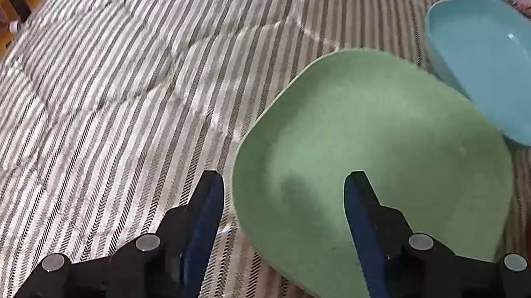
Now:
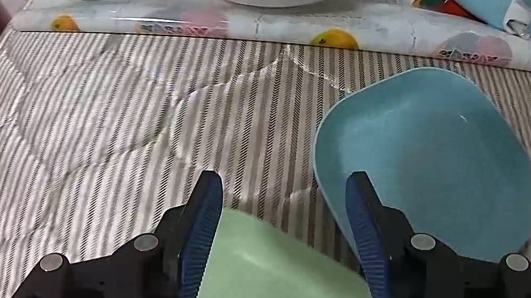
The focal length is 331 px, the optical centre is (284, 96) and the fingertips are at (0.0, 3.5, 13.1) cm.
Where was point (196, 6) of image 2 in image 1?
out of view
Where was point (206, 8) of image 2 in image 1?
out of view
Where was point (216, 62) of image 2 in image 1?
out of view
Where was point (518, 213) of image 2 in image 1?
out of view
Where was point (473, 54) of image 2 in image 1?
[515, 1]
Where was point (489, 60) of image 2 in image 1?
[526, 9]
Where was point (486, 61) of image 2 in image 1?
[523, 9]
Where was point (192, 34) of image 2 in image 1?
out of view
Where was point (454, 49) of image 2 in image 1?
out of view
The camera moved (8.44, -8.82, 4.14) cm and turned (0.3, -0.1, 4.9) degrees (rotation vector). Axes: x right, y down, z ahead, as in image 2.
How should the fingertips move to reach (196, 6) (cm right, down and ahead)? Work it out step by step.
In image 1: out of view, so can't triangulate
Estimated depth: about 26.3 cm
Right of the camera: about -7.3 cm
Down from the camera: about -7.5 cm
From the fingertips = (right, down, depth) - fingertips = (-7.3, -7.5, 26.3) - (0.0, 3.5, 13.1) = (-7.3, -11.0, 13.2) cm
Would the fingertips close on that exact spot? no
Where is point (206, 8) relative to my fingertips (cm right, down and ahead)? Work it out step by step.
In image 1: out of view, so can't triangulate
Estimated depth: about 26.1 cm
Right of the camera: about -6.4 cm
Down from the camera: about -7.3 cm
From the fingertips = (right, down, depth) - fingertips = (-6.4, -7.3, 26.1) - (0.0, 3.5, 13.1) = (-6.4, -10.8, 13.0) cm
Would the fingertips close on that exact spot? no
